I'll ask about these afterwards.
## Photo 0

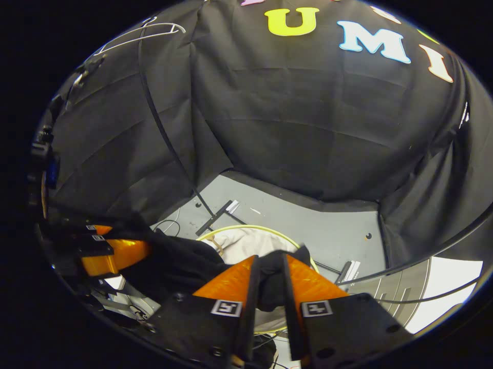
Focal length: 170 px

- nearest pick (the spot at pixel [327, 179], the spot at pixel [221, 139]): The spot at pixel [327, 179]
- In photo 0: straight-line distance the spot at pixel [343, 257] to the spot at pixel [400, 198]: 0.556 m
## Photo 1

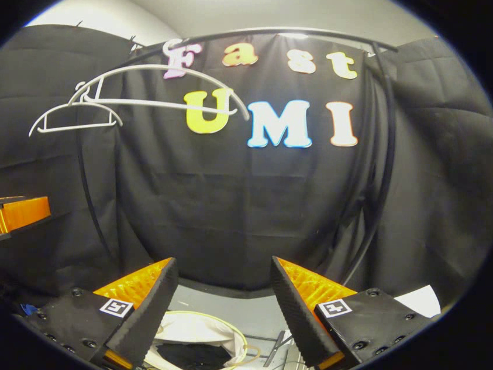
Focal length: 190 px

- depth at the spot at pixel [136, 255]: 1.052 m
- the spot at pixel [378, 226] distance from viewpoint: 0.745 m
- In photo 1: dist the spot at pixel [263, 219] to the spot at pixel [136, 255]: 0.910 m
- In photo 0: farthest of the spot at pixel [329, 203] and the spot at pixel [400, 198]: The spot at pixel [329, 203]
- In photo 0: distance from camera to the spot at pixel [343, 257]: 0.770 m
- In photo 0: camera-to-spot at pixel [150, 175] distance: 0.873 m
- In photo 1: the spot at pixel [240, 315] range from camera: 0.893 m
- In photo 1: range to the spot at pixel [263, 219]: 1.003 m
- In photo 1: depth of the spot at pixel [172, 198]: 1.036 m
